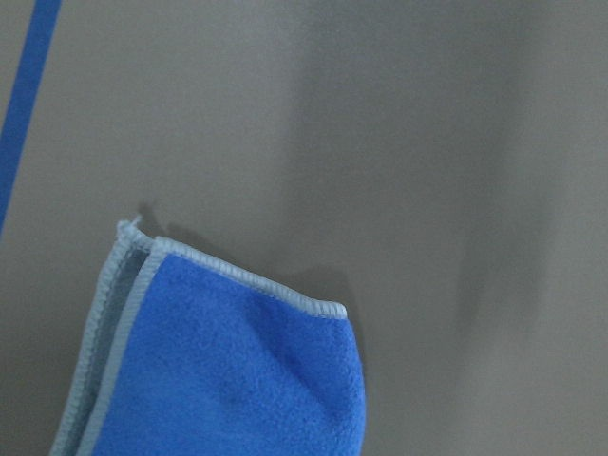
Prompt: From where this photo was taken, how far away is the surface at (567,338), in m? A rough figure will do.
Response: The surface at (567,338) sits about 0.20m away.

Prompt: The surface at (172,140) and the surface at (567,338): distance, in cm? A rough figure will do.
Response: Roughly 20cm in a straight line.

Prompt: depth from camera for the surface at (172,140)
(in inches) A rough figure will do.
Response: Somewhere near 7in.

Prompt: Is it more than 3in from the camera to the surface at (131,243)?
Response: Yep.

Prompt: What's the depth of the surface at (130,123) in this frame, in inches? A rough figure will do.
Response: It's about 7in away.

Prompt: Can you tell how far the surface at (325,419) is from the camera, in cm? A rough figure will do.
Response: The depth is 18cm.

